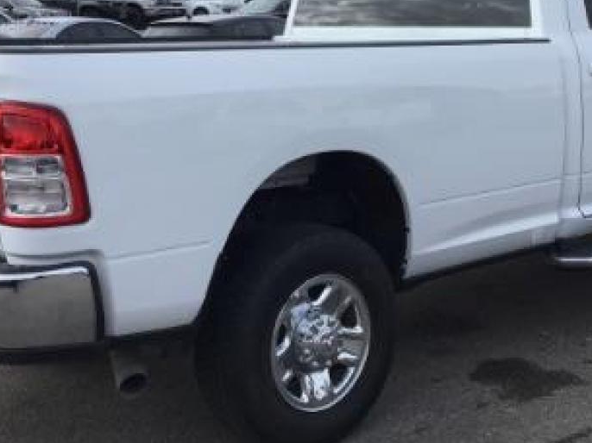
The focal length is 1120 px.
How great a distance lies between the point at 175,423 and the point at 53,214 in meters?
1.47

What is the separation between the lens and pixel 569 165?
4.98 m

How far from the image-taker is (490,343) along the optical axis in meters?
5.47

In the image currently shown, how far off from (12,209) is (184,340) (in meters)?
0.75

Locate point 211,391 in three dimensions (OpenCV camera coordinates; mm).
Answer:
(-296, 602, 4019)

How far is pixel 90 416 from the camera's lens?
4688 mm

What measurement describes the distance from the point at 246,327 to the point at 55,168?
2.95 ft

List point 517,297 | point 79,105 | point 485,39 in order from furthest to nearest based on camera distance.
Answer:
1. point 517,297
2. point 485,39
3. point 79,105

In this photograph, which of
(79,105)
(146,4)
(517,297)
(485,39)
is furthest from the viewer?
(146,4)

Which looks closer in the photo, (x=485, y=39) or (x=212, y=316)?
(x=212, y=316)

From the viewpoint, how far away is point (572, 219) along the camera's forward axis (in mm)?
5086

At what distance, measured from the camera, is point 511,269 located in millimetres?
6929

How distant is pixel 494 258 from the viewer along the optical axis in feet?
16.0

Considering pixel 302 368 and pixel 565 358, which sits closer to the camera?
pixel 302 368

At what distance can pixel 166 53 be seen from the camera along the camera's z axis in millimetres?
3587

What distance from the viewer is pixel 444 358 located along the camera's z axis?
5.26m

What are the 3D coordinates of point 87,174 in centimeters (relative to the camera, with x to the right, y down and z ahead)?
(-62, -14, 338)

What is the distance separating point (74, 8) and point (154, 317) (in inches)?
1544

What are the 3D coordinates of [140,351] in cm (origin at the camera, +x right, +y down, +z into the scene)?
(-51, 42, 373)

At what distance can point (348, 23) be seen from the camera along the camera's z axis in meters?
5.85

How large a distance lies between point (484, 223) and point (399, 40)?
113 centimetres

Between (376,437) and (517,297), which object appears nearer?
(376,437)

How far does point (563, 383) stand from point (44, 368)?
7.70 feet
